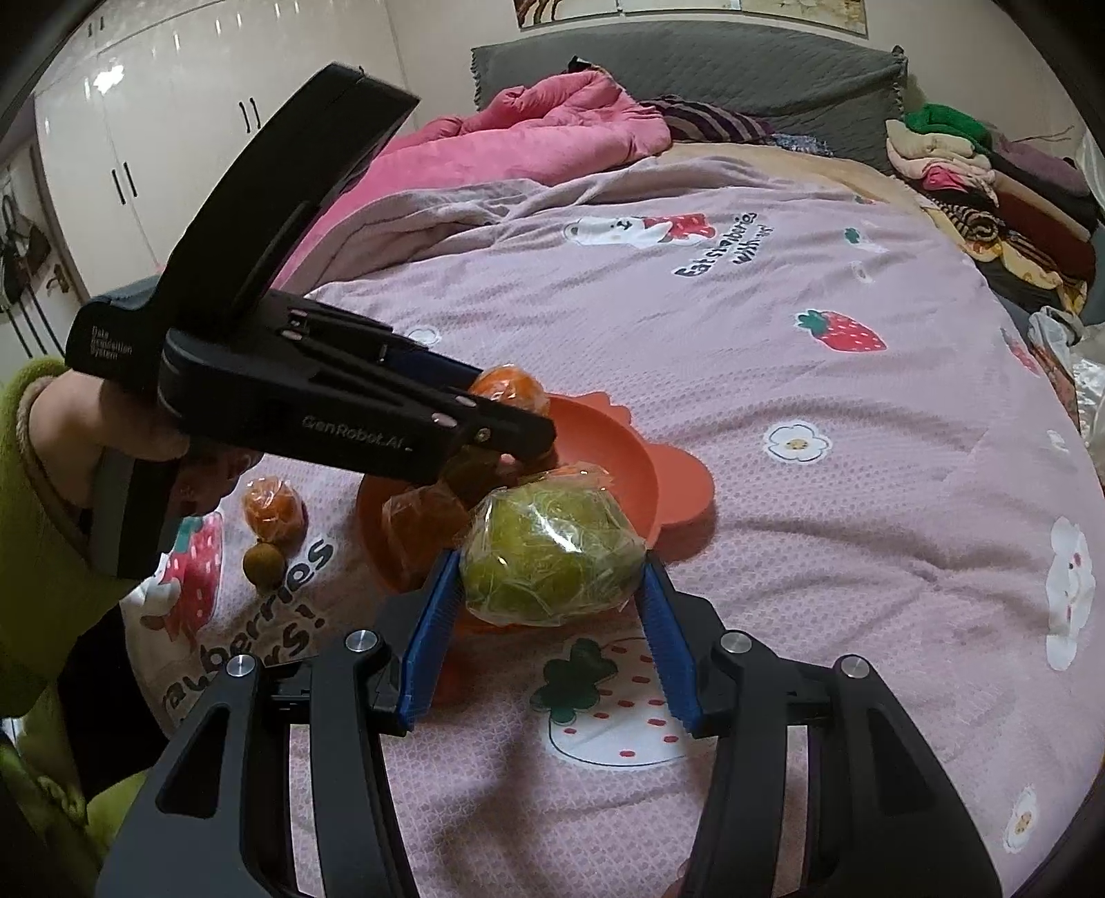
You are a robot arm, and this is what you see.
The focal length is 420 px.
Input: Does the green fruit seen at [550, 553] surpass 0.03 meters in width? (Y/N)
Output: Y
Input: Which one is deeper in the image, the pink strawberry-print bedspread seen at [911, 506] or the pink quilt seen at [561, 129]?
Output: I'd go with the pink quilt.
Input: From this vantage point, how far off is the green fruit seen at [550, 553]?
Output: That's 0.097 meters.
